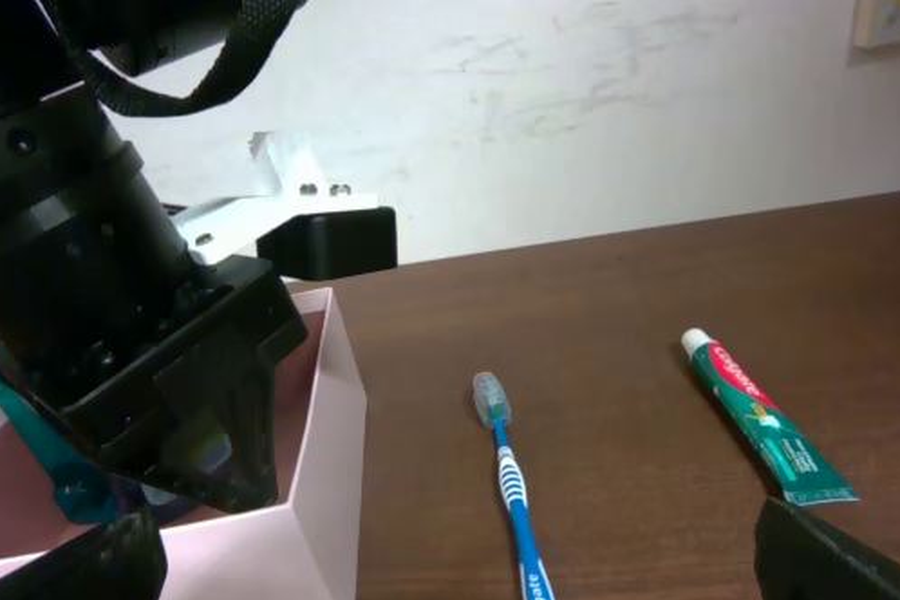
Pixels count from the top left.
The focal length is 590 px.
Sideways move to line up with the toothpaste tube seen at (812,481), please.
7.0 in to the right
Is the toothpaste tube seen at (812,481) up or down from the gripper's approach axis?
down
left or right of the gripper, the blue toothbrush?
right
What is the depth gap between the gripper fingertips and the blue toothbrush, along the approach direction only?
9.4 in
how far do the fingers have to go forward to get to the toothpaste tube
6.1 in
